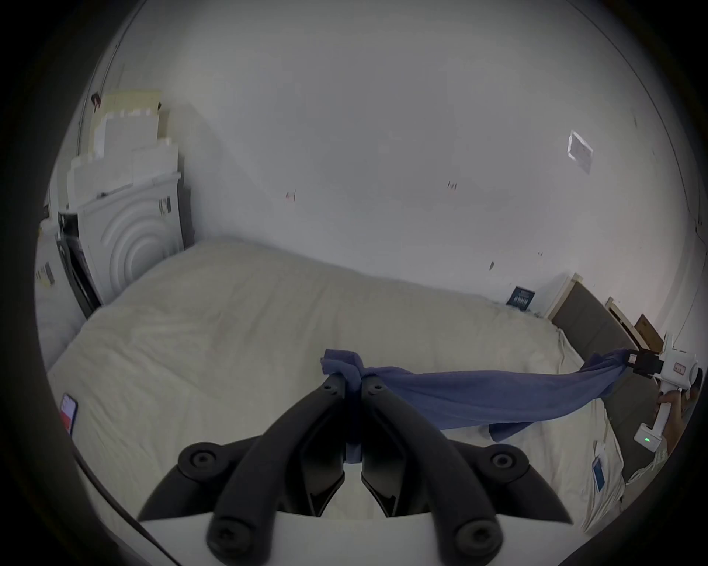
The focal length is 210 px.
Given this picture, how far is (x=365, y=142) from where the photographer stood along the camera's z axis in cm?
69.0

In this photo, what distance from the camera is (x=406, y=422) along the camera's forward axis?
0.063 metres

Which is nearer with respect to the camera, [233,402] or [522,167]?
[233,402]

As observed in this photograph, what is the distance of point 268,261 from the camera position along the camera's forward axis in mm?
826

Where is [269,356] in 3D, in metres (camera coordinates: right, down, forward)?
(-0.203, 0.174, 0.455)

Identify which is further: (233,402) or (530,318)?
(530,318)

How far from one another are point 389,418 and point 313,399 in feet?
0.110

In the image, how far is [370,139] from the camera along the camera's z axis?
0.681 m

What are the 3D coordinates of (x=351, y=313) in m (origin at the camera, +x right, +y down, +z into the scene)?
(-0.010, 0.095, 0.664)

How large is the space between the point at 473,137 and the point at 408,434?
956 mm

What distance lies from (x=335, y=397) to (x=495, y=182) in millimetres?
979

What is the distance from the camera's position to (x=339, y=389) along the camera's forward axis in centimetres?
8.9

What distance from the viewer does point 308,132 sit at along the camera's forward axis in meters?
0.685

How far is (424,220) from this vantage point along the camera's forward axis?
0.824 m

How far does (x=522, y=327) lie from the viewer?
0.766 m

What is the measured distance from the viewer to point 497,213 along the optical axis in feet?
2.474

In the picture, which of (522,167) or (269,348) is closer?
(269,348)

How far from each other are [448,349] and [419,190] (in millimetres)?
608

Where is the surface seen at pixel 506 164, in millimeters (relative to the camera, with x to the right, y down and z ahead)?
(641, -503, 636)

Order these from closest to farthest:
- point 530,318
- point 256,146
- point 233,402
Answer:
point 233,402, point 256,146, point 530,318

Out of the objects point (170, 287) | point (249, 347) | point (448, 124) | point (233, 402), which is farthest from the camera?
point (448, 124)

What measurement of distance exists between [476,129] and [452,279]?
2.275 ft

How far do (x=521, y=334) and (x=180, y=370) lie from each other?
1.201 metres
